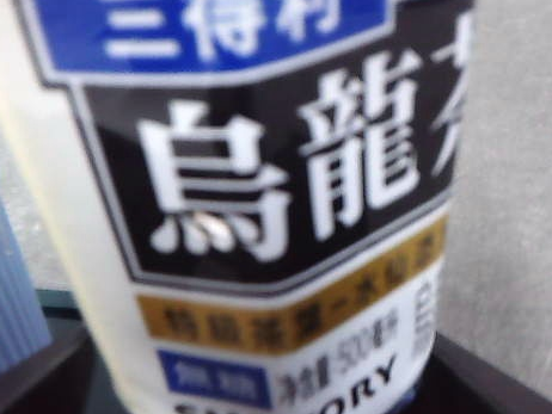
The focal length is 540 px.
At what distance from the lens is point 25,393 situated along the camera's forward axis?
0.089 meters

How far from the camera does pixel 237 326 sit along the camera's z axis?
0.205 feet

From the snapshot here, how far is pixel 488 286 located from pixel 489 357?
0.116 ft

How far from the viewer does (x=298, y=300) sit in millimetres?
62

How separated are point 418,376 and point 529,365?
0.424 feet

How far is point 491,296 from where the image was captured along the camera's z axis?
219 mm

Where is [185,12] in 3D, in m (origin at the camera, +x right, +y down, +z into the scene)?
(-0.007, -0.016, 0.044)

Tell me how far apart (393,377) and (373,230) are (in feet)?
0.093

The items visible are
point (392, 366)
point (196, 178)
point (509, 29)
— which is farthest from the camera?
point (509, 29)

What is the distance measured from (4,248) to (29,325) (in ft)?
0.070

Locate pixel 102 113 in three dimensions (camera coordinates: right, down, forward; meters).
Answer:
(-0.016, -0.009, 0.049)

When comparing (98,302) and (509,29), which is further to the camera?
(509,29)

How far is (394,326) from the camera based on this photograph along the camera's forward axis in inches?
2.91

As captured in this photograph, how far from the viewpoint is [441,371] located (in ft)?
0.339

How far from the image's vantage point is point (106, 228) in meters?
0.057

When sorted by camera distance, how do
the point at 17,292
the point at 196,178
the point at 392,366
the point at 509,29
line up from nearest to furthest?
1. the point at 196,178
2. the point at 392,366
3. the point at 17,292
4. the point at 509,29

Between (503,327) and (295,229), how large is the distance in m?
0.177

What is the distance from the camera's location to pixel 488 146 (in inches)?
11.86

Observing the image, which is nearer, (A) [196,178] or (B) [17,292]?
(A) [196,178]

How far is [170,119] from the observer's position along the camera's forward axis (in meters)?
0.049

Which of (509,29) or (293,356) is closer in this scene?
(293,356)

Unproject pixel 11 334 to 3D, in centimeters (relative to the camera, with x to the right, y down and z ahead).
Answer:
(-5.7, 2.8, 11.4)
